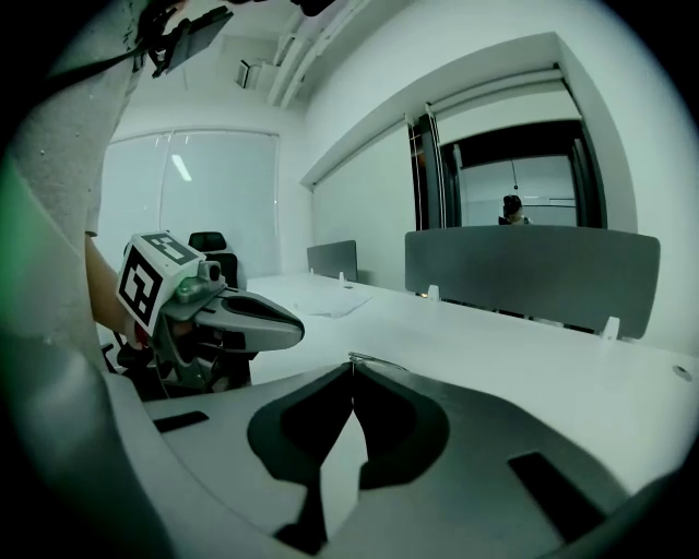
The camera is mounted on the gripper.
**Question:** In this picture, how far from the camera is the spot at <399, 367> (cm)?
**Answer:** About 25.2 cm from the camera.

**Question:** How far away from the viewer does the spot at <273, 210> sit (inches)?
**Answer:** 62.7 in from the camera.

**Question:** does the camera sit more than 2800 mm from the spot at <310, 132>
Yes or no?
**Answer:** No

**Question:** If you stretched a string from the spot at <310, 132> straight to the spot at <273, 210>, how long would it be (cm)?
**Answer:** Straight line: 95.2 cm.

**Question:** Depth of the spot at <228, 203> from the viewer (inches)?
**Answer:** The spot at <228, 203> sits about 52.3 in away.

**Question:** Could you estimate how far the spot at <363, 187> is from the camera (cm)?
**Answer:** About 110.0 cm from the camera.

